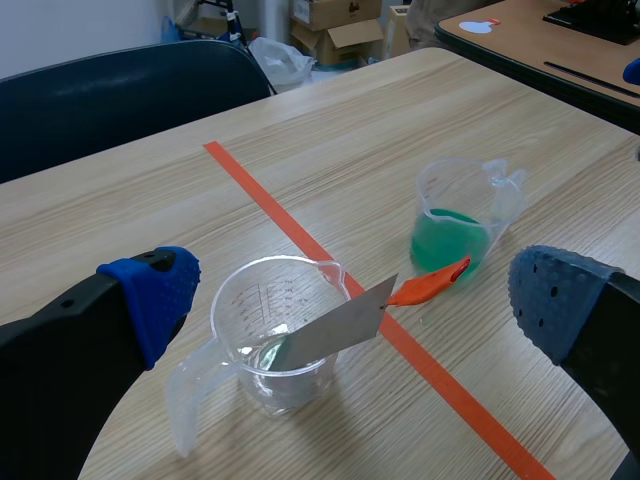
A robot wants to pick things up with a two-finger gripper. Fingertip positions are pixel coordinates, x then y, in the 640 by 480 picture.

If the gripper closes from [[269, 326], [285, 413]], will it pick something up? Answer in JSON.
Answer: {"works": true}

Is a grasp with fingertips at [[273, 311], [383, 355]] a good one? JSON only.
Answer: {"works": true}

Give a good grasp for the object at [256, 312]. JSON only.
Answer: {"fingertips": [[151, 397], [245, 357]]}

